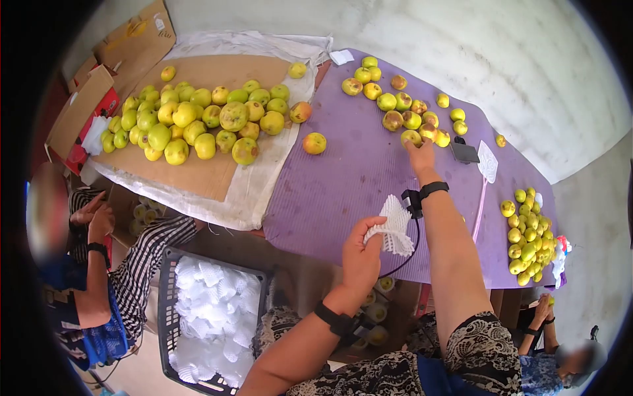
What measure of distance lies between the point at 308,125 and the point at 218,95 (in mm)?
288

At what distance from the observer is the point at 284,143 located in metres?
0.49

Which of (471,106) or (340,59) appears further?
(471,106)

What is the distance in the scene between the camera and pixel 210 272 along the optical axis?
0.50 meters

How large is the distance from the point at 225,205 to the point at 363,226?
30.5 cm

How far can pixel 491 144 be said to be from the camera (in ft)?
2.37

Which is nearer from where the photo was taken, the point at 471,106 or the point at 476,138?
the point at 476,138

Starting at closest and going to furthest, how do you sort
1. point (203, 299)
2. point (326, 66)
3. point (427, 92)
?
1. point (203, 299)
2. point (326, 66)
3. point (427, 92)

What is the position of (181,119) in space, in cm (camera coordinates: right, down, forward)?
(-37.1, -20.4, 34.7)

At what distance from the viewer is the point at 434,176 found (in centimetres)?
41.7

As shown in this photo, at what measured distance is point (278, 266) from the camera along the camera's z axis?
0.78m

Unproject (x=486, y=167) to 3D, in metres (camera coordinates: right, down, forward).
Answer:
(0.621, -0.152, 0.654)

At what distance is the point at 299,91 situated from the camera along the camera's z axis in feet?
1.83

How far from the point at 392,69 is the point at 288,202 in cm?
73.0

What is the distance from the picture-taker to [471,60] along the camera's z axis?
535 mm

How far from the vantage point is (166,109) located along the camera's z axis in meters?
0.33

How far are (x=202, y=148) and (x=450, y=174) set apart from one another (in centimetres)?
72.3

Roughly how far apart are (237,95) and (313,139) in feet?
0.85

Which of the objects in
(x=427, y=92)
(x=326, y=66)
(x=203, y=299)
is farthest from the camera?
(x=427, y=92)

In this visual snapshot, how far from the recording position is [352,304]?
0.28 m

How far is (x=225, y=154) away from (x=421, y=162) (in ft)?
1.56

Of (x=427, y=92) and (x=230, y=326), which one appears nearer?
(x=230, y=326)

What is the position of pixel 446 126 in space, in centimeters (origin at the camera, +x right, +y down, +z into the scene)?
(44.4, -31.2, 67.6)
